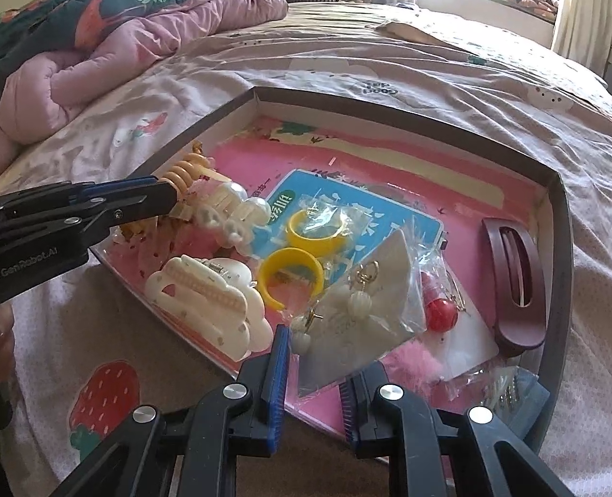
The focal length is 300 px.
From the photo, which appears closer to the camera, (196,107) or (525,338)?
(525,338)

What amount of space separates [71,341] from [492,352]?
264mm

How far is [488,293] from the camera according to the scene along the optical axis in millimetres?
151

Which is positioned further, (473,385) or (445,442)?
(473,385)

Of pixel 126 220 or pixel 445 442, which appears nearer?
pixel 445 442

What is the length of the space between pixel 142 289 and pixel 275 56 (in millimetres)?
493

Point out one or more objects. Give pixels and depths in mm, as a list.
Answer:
- white earring card (362, 316): 85 mm

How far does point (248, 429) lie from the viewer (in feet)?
0.214

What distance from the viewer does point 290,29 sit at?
0.701 metres

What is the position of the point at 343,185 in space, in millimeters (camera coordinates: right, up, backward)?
(28, 46, -214)

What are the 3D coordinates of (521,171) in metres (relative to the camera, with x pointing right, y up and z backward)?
(0.170, 0.063, -0.185)

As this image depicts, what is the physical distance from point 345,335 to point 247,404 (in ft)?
0.119

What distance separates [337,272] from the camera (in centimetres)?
16.9

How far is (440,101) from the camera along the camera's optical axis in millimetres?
303

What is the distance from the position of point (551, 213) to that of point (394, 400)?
7.57 inches

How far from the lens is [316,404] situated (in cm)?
12.7

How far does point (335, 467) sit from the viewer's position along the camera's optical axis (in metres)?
0.104

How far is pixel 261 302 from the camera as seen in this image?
0.466 ft
